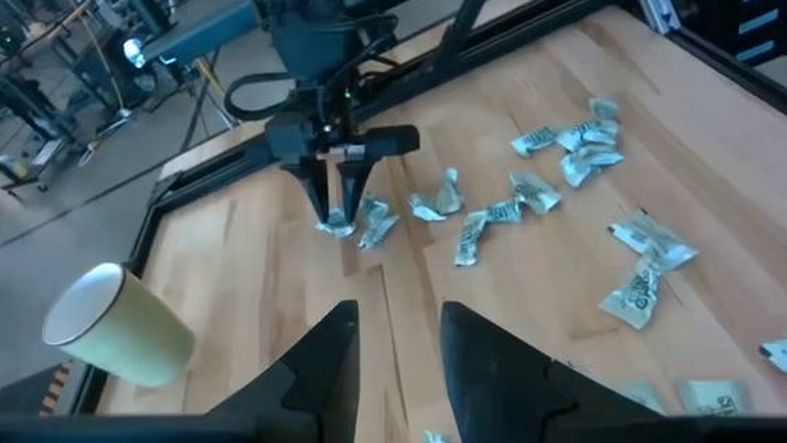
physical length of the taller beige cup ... 14 cm
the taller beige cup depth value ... 42 cm
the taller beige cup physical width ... 9 cm
